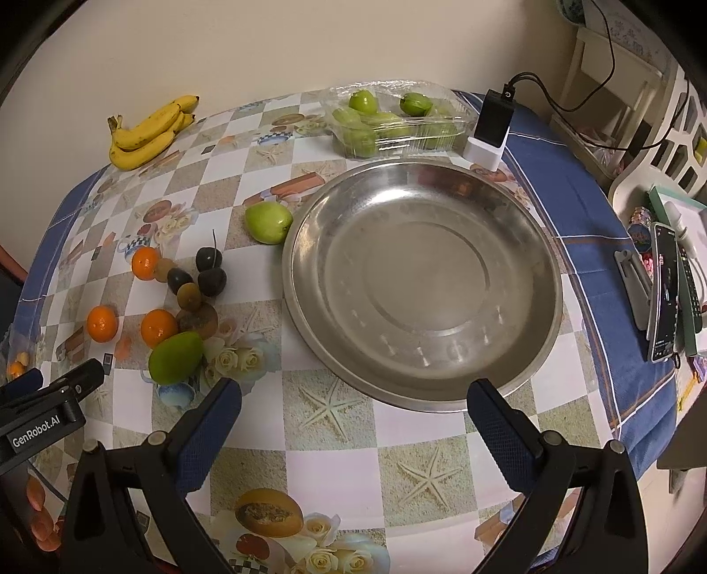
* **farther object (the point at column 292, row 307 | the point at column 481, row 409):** point at column 292, row 307
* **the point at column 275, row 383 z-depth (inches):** 7.7
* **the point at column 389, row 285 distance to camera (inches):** 8.9
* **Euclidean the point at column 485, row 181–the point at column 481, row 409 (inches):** 9.3
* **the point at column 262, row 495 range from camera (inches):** 6.1
